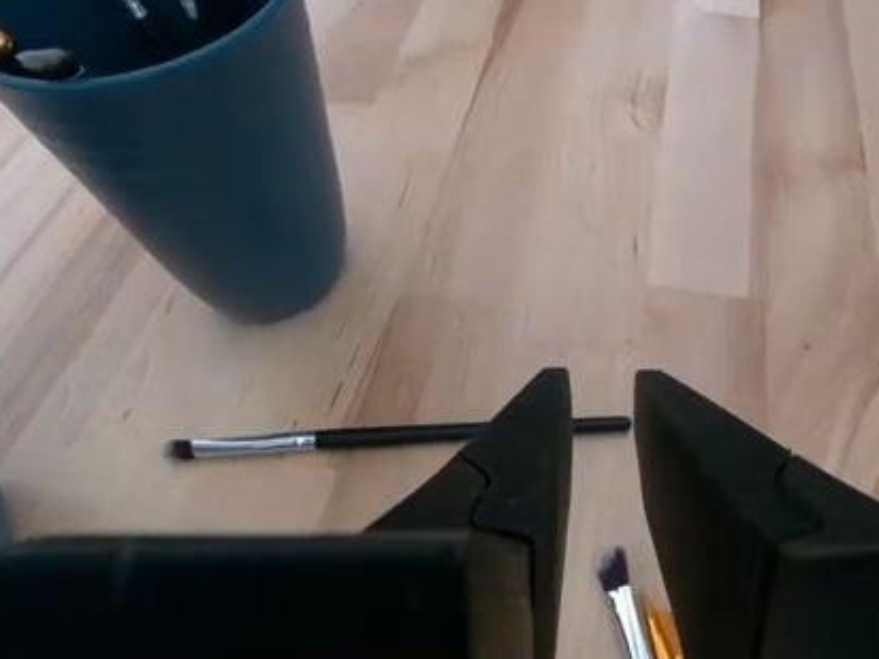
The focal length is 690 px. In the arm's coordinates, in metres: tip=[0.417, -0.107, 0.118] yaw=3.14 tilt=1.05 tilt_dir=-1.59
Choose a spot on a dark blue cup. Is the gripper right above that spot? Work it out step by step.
Dark blue cup: pixel (190, 139)
Spot straight below the gripper: (566, 616)
Error right in the image ~ -0.101 m
Error up in the image ~ 0.089 m
Image right, in the arm's axes = (cos(yaw), sin(yaw)) = (cos(3.14), sin(3.14)) = (-1.000, 0.002)
Image up, in the arm's axes = (-sin(yaw), cos(yaw)) = (-0.002, -1.000)
Move = error right * image right + error up * image up = -0.101 * (-1.000, 0.002) + 0.089 * (-0.002, -1.000) = (0.101, -0.089) m
Target = tip + move = (0.417, -0.107) + (0.101, -0.089) = (0.518, -0.196) m
Length of the move = sqrt(0.101**2 + (-0.089)**2) = 0.135 m
Lined up (within 0.02 m)? 0.135 >= 0.02, so no
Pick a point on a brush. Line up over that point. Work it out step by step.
Brush: pixel (613, 570)
Spot straight below the gripper: (566, 616)
Error right in the image ~ 0.015 m
Error up in the image ~ 0.012 m
Image right, in the arm's axes = (cos(yaw), sin(yaw)) = (cos(3.14), sin(3.14)) = (-1.000, 0.002)
Image up, in the arm's axes = (-sin(yaw), cos(yaw)) = (-0.002, -1.000)
Move = error right * image right + error up * image up = 0.015 * (-1.000, 0.002) + 0.012 * (-0.002, -1.000) = (-0.015, -0.012) m
Target = tip + move = (0.417, -0.107) + (-0.015, -0.012) = (0.402, -0.119) m
Length of the move = sqrt((-0.015)**2 + (-0.012)**2) = 0.019 m
Lined up before moving (within 0.02 m)? 0.019 < 0.02, so yes
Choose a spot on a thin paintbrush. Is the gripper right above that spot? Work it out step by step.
Thin paintbrush: pixel (613, 425)
Spot straight below the gripper: (566, 616)
Error right in the image ~ 0.018 m
Error up in the image ~ 0.060 m
Image right, in the arm's axes = (cos(yaw), sin(yaw)) = (cos(3.14), sin(3.14)) = (-1.000, 0.002)
Image up, in the arm's axes = (-sin(yaw), cos(yaw)) = (-0.002, -1.000)
Move = error right * image right + error up * image up = 0.018 * (-1.000, 0.002) + 0.060 * (-0.002, -1.000) = (-0.018, -0.060) m
Target = tip + move = (0.417, -0.107) + (-0.018, -0.060) = (0.399, -0.167) m
Length of the move = sqrt((-0.018)**2 + (-0.060)**2) = 0.063 m
Lined up (within 0.02 m)? 0.063 >= 0.02, so no
